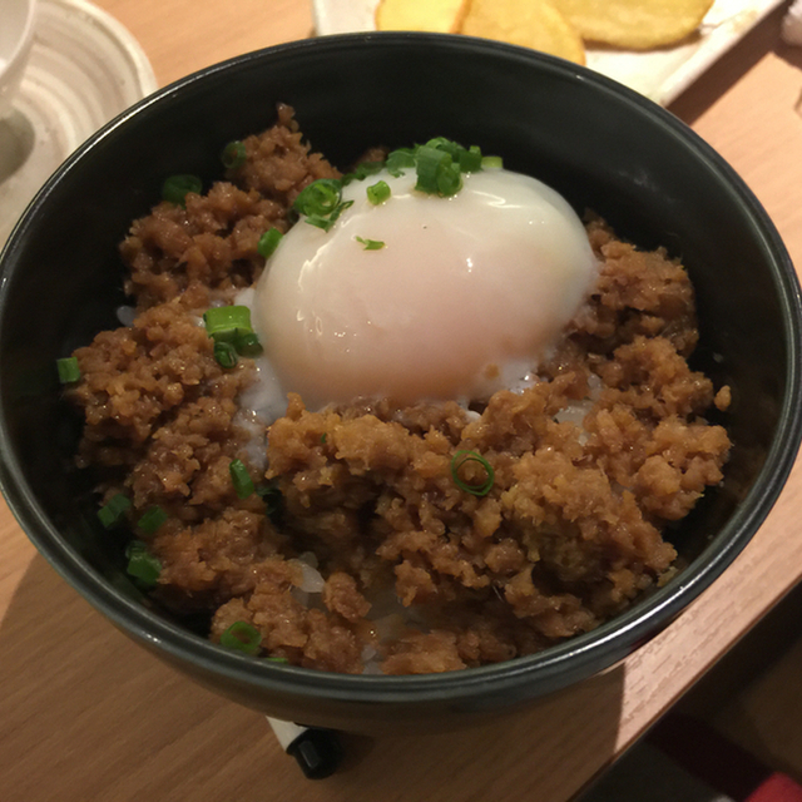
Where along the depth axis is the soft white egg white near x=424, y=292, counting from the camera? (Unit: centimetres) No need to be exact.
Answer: ~17 centimetres
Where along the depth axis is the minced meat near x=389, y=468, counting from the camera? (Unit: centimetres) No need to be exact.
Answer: ~15 centimetres
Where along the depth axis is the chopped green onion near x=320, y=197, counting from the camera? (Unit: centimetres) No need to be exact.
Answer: ~17 centimetres
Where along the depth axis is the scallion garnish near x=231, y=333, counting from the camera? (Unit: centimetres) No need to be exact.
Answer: ~17 centimetres
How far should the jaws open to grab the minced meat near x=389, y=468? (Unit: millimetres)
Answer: ~91 millimetres
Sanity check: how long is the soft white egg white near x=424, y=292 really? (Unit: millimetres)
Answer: ~53 millimetres
